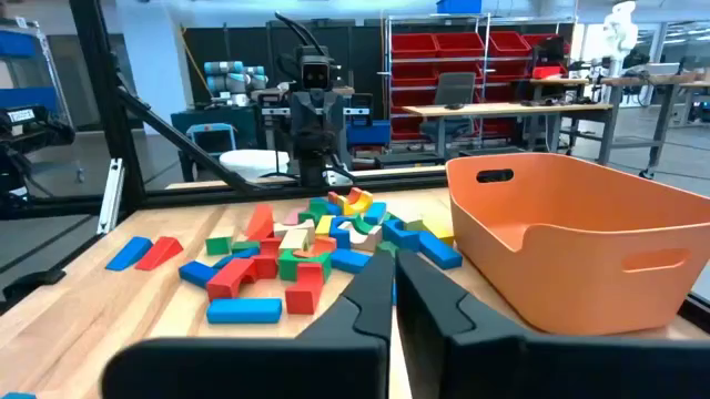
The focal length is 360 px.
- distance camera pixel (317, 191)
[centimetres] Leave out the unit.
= 73.8
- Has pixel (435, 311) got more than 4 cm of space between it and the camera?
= Yes.
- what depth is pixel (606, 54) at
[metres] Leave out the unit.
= 2.975
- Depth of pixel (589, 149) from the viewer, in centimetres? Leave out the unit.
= 361.9
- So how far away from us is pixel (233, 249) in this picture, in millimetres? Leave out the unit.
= 499
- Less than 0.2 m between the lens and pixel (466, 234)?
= No.
